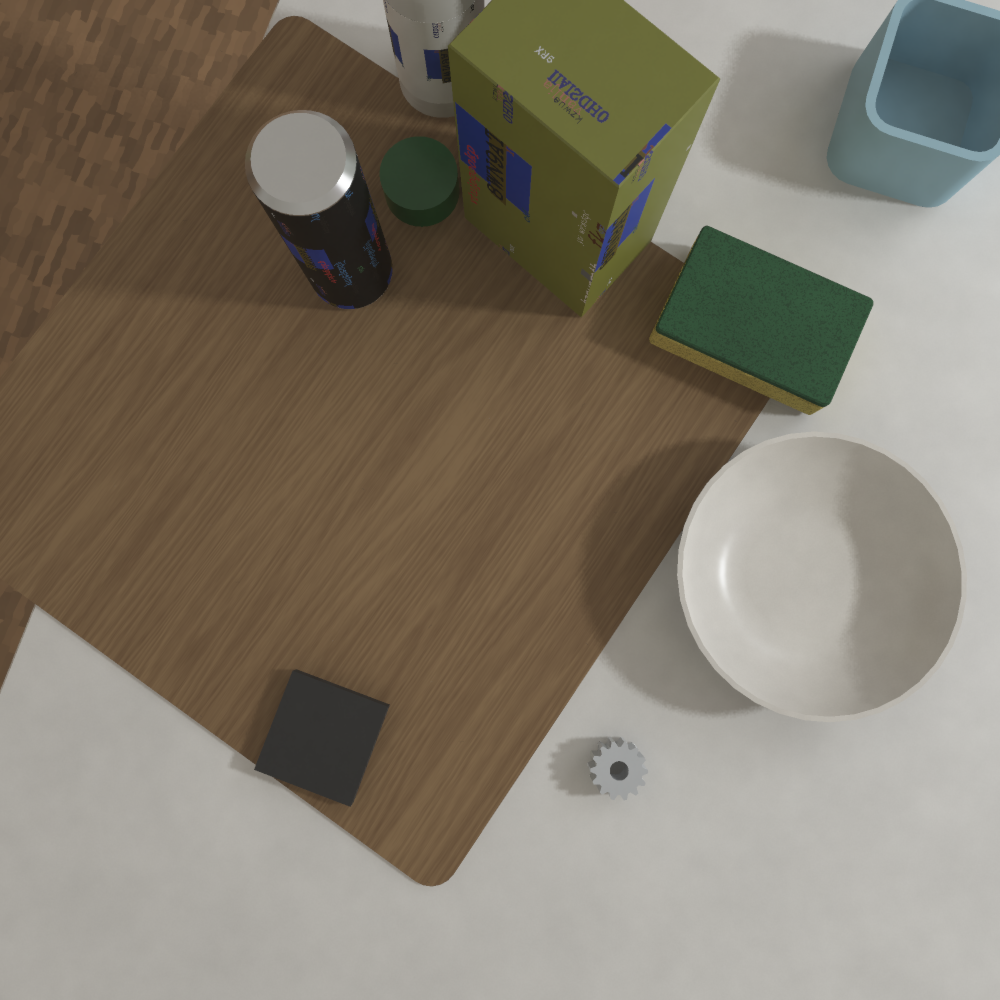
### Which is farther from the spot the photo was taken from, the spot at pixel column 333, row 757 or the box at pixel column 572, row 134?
spot at pixel column 333, row 757

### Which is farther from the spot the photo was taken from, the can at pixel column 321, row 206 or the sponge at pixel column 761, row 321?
sponge

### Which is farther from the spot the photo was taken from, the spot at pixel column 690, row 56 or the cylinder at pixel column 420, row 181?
cylinder at pixel column 420, row 181

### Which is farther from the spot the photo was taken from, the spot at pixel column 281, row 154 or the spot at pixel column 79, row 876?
spot at pixel column 79, row 876

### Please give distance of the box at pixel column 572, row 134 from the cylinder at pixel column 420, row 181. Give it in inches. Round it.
7

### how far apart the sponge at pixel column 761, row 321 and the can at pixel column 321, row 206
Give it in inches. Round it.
10

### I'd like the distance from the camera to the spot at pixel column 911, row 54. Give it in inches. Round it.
20

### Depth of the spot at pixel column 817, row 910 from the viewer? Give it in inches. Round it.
18

